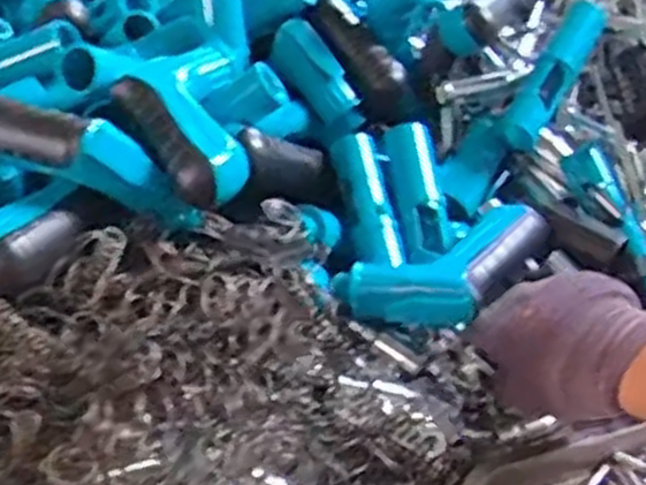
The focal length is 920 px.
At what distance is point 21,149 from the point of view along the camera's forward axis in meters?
0.53

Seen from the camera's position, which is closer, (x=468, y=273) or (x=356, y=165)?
(x=468, y=273)

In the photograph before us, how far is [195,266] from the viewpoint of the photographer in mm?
504

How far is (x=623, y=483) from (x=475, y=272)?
0.487 ft

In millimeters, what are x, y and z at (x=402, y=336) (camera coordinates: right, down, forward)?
(49, 59, 563)

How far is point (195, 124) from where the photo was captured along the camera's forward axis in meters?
0.53

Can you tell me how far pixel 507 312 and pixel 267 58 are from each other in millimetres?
283

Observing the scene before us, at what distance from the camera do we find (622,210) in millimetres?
642

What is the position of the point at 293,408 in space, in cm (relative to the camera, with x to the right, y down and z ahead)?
(-1.6, 9.2, 50.7)

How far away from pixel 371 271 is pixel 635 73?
0.886 ft

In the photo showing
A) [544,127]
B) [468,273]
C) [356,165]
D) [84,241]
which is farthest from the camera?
[544,127]

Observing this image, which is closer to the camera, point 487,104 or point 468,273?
point 468,273

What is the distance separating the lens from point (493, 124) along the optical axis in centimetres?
67.9

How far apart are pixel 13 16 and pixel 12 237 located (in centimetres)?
44.2

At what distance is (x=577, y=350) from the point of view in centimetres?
48.2

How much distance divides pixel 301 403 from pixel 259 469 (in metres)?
0.04

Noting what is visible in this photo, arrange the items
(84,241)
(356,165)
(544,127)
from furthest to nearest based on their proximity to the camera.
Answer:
(544,127) > (356,165) > (84,241)

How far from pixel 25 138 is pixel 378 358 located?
237 mm

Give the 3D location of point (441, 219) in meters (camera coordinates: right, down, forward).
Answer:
(0.080, -0.015, 0.614)

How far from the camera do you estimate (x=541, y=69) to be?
66.2cm

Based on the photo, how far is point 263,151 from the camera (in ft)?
1.81

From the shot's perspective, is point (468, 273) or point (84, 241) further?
point (468, 273)

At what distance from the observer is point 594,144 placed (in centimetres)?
64.1
